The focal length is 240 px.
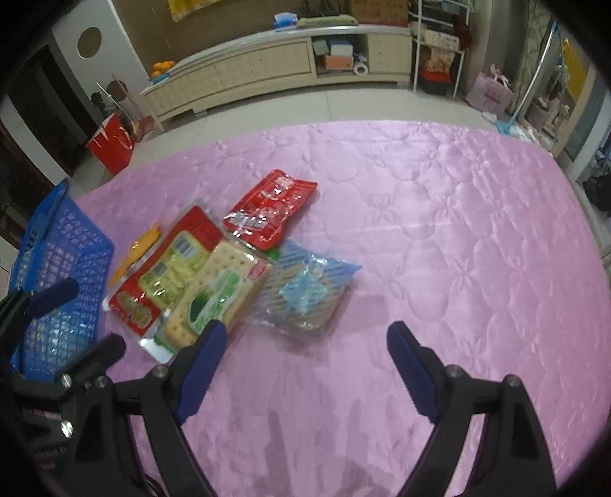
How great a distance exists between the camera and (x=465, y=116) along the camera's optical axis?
925 millimetres

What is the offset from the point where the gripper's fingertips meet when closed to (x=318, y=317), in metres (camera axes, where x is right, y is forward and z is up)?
(0.008, 0.041, -0.007)

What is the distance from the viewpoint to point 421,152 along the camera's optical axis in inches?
9.45

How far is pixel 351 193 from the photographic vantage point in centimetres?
22.8

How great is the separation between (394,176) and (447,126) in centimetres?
15.6

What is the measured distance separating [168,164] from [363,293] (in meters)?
0.355

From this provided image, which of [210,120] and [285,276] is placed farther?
[210,120]

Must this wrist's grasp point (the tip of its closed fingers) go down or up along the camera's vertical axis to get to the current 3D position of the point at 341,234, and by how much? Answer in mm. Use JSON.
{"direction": "up", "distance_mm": 59}

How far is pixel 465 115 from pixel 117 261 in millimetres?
1609

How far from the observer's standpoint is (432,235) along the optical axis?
19.5cm

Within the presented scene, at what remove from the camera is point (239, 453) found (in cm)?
13.7

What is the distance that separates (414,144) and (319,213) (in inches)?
6.36

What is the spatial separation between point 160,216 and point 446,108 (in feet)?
4.831

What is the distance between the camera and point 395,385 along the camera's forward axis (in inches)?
5.83

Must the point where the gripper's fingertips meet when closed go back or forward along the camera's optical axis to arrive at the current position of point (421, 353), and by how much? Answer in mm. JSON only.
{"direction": "back", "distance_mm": 49}

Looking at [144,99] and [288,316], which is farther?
[144,99]

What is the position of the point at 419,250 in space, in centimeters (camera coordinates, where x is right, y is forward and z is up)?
(10.0, 19.1, 0.8)

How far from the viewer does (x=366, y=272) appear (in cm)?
19.1

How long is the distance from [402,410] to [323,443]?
0.211ft

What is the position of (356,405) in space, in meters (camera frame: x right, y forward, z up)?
(0.037, 0.146, -0.108)

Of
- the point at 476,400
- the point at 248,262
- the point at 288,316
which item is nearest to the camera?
the point at 476,400

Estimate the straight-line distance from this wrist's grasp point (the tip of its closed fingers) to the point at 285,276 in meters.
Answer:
0.058

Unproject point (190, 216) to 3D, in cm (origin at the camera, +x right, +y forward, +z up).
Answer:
(-10.9, 19.8, 4.0)

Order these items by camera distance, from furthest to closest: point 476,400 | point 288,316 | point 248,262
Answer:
point 248,262 → point 288,316 → point 476,400

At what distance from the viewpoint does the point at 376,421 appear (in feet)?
0.453

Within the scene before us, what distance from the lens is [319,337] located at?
6.83 inches
